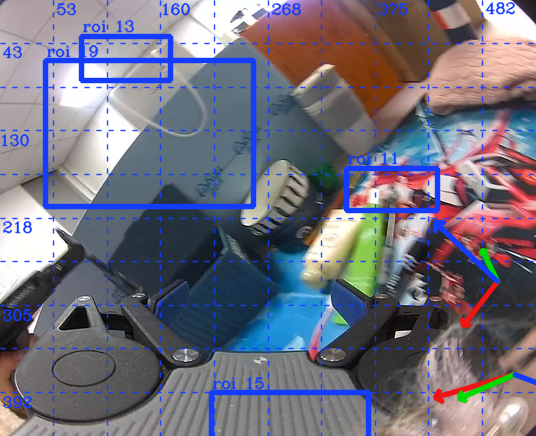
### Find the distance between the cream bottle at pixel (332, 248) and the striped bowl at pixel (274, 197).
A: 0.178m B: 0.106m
B

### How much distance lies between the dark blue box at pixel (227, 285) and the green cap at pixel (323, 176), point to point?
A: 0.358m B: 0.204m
B

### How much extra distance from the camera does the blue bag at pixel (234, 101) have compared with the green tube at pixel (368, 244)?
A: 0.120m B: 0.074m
A

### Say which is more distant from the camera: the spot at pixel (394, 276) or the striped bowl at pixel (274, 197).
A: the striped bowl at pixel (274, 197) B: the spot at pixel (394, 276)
A

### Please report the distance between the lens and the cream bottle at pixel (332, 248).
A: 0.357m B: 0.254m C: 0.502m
B

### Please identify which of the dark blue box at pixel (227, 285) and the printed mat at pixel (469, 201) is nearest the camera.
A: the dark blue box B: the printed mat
B

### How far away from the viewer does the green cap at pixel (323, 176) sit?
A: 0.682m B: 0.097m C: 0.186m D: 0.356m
D

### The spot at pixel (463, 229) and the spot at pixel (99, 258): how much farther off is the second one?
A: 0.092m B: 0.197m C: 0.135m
B

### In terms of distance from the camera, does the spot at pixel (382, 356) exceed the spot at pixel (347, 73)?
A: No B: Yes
A

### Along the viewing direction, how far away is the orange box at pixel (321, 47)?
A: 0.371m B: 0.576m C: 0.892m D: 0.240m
A

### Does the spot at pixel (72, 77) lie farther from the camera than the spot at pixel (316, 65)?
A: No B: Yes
B

